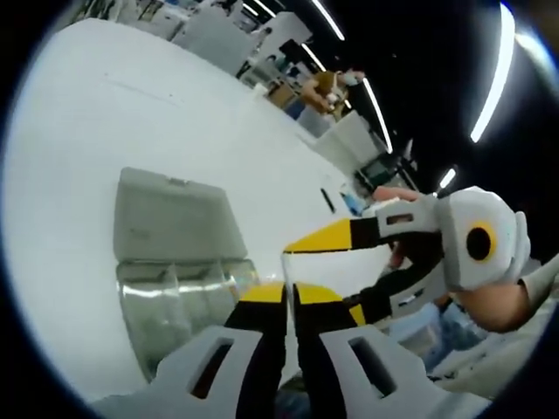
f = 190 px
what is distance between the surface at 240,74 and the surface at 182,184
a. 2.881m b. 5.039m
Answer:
a
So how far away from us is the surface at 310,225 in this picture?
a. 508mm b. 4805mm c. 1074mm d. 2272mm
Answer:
a
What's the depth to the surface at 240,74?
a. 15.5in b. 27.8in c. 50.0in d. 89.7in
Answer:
d
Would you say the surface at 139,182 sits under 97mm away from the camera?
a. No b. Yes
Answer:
a
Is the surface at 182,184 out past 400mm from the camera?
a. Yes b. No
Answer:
b
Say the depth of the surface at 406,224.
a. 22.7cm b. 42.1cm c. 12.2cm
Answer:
c
